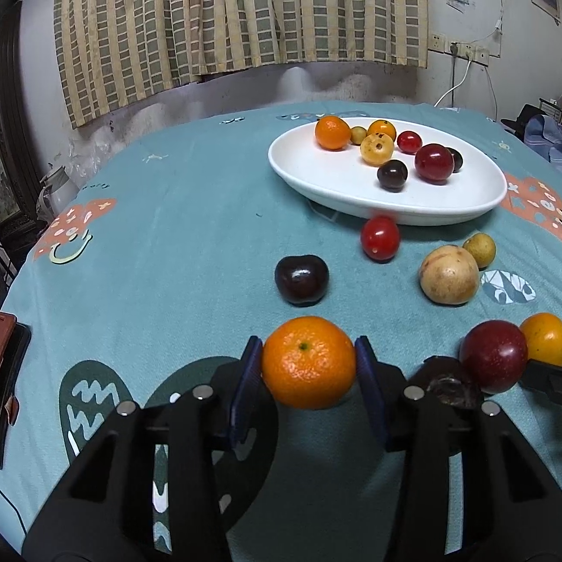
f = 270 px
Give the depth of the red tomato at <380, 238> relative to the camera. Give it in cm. Around 16.9 cm
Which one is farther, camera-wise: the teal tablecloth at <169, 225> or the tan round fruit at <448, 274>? The teal tablecloth
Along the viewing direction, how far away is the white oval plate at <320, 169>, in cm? Around 27.2 cm
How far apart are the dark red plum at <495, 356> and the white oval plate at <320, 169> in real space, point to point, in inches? Around 9.6 in
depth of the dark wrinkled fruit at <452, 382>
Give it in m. Around 0.100 m
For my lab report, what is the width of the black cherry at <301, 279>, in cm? Around 3.1 cm
